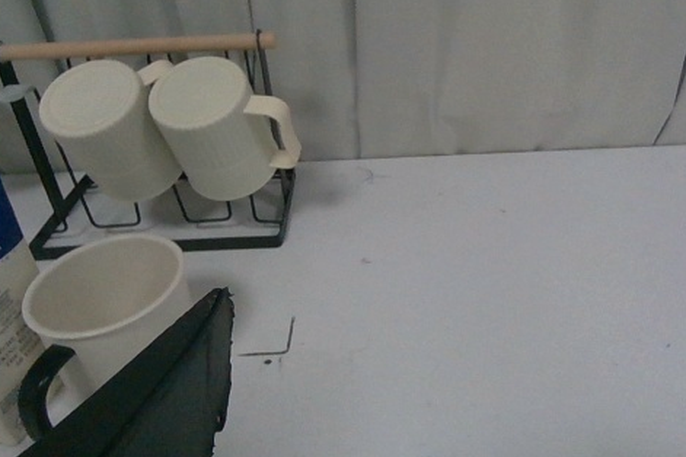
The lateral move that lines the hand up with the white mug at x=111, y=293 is 210 mm left.
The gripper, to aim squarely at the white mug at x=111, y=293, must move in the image down.
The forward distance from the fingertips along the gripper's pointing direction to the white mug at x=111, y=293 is 227 mm.
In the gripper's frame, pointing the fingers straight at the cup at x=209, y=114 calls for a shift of 147 mm left and 112 mm down.
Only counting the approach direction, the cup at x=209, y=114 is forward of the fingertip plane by 305 mm.
